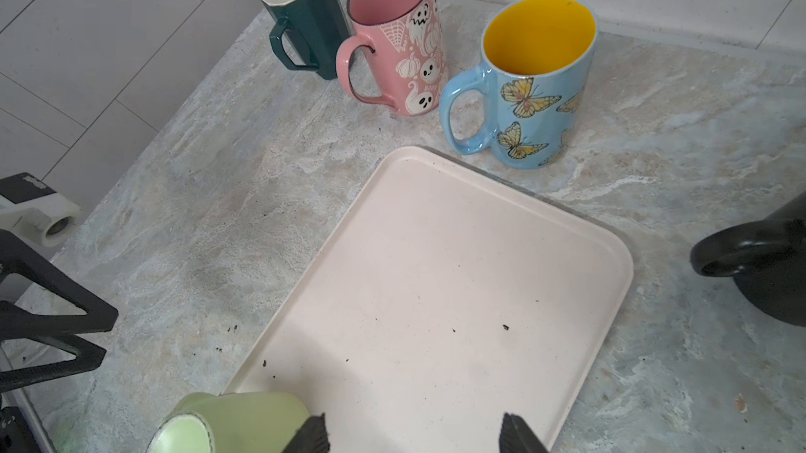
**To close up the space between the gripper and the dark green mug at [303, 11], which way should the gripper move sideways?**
left

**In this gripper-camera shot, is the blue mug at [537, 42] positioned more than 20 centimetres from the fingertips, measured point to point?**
Yep.

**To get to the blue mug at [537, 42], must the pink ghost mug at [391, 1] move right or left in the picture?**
right

